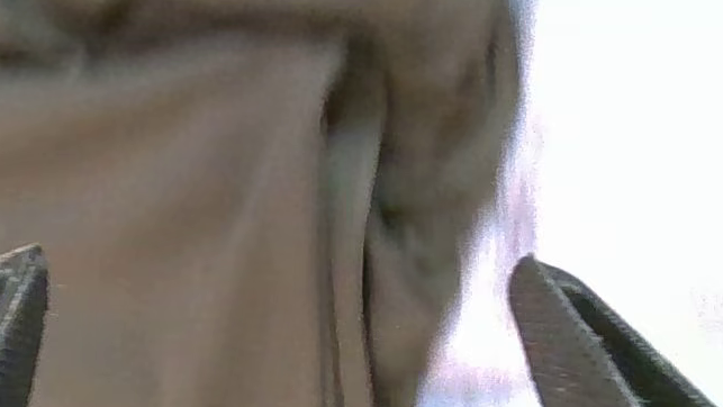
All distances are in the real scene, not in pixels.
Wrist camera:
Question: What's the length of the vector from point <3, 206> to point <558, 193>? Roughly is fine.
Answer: Around 6 in.

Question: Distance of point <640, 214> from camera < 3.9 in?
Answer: No

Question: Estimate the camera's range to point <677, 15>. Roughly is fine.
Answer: 6 in or so.

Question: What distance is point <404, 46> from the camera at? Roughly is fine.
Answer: 6 in.

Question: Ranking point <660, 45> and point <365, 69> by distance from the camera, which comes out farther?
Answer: Point <365, 69> is the more distant one.

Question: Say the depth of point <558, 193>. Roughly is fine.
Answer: 6 in from the camera.

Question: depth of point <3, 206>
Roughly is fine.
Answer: Approximately 8 in.

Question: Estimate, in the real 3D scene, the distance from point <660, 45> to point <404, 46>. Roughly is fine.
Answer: Just about 2 in.

